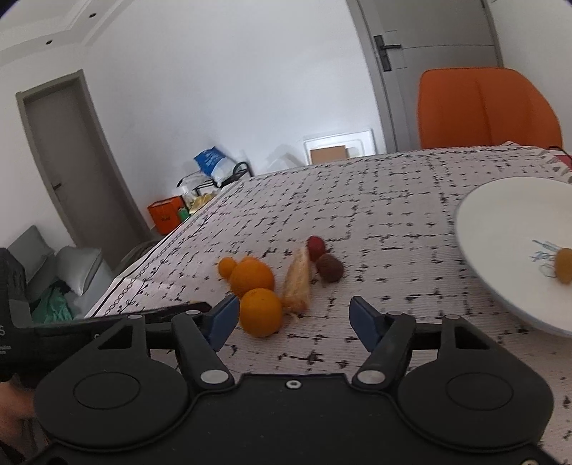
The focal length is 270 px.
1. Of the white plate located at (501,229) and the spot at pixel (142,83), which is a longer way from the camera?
spot at pixel (142,83)
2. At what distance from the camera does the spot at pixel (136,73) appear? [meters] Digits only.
1.737
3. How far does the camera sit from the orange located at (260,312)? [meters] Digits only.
0.189
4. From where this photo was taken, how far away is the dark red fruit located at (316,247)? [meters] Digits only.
0.256
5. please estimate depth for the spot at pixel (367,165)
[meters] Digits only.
0.448
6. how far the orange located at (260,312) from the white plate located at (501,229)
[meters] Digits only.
0.226
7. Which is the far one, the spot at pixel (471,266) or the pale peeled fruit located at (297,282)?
pale peeled fruit located at (297,282)
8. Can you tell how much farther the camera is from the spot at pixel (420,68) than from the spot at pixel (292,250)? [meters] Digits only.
0.921
